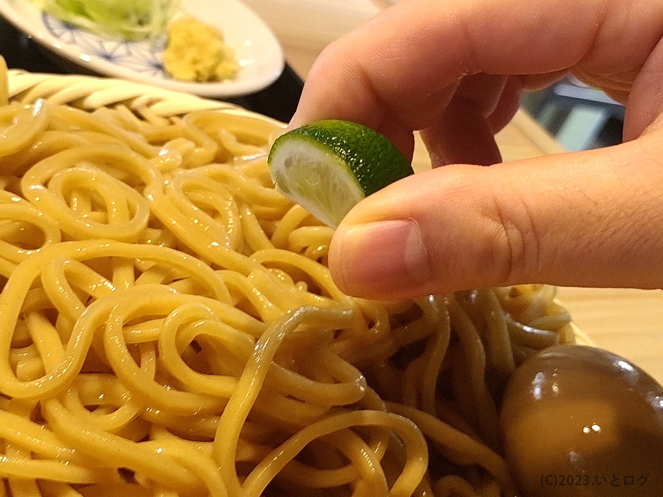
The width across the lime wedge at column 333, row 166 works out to 1 in.
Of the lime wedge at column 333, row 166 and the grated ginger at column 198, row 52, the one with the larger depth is the grated ginger.
